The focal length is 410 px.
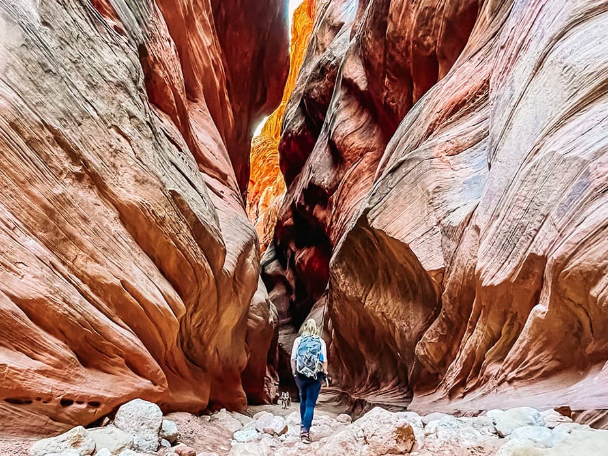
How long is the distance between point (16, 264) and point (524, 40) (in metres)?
5.78

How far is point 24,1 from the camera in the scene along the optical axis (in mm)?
3703

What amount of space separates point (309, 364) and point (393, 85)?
784 cm

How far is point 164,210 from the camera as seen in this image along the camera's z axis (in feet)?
14.8

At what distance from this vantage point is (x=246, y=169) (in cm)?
1348

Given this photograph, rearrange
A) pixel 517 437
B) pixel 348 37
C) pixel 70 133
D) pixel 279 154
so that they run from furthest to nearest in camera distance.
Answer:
pixel 279 154
pixel 348 37
pixel 70 133
pixel 517 437

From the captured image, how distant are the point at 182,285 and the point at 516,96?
4381 millimetres

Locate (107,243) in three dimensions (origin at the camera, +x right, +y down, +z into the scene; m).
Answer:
(-1.82, 0.14, 3.83)

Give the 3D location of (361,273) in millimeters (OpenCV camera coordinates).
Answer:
(1112, 868, 7918)

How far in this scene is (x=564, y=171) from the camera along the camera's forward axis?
3523 millimetres

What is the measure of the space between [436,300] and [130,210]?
4.21 metres

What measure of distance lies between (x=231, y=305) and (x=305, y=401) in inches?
107

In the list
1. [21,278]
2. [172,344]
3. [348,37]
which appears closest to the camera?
[21,278]

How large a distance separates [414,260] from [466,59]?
354 cm

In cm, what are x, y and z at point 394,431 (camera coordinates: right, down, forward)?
(54, 122, 247)

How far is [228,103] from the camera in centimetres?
1041

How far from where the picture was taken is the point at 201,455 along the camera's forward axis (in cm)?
285

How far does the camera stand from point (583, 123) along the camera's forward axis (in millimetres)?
3510

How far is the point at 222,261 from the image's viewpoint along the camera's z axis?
564cm

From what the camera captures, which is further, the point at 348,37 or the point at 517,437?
the point at 348,37

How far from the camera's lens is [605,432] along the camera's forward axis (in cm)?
187

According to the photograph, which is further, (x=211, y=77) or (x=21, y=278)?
(x=211, y=77)
